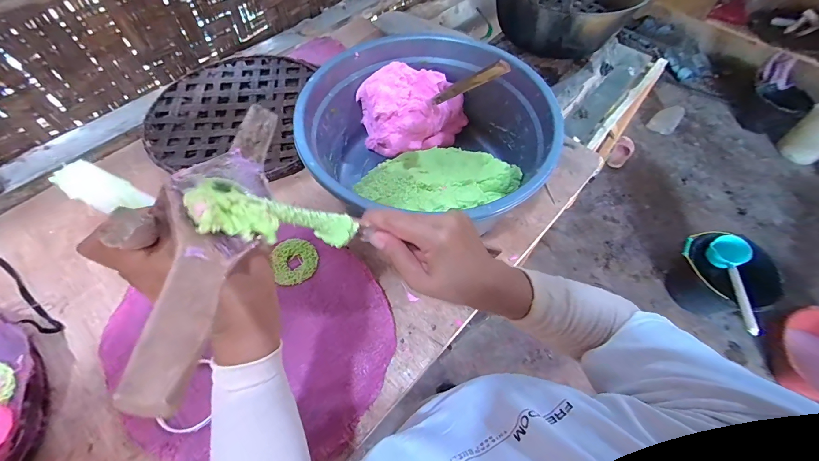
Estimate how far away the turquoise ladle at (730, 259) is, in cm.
127.8
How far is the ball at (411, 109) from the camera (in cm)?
68.0
